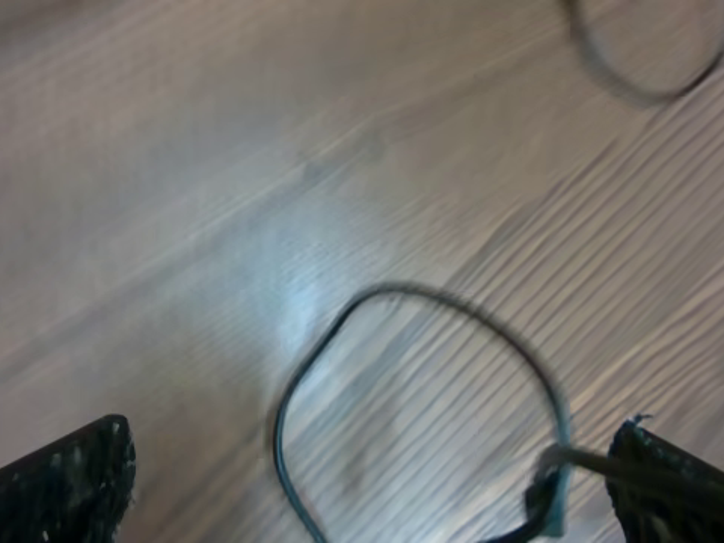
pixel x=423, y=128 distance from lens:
12.9 inches
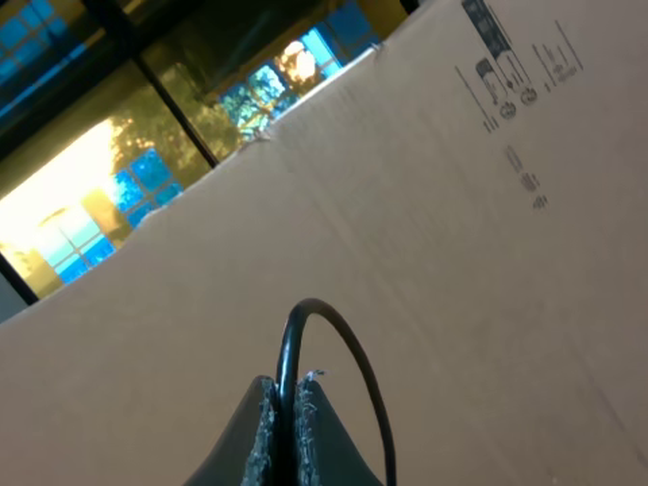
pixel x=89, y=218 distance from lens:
90.0 inches
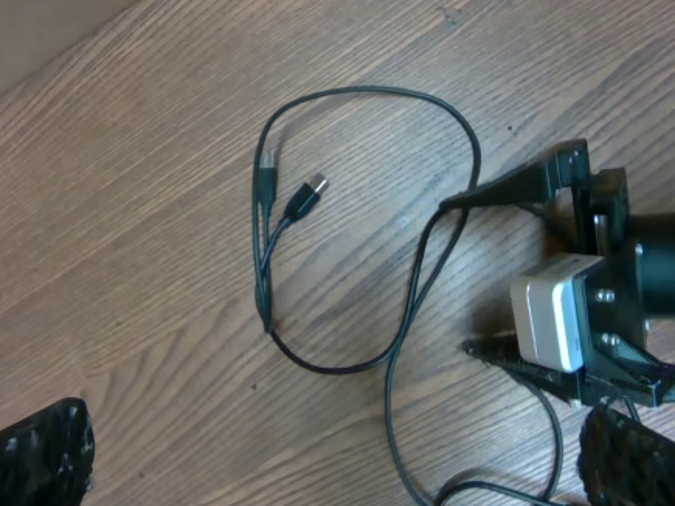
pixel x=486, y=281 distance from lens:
14.1 inches
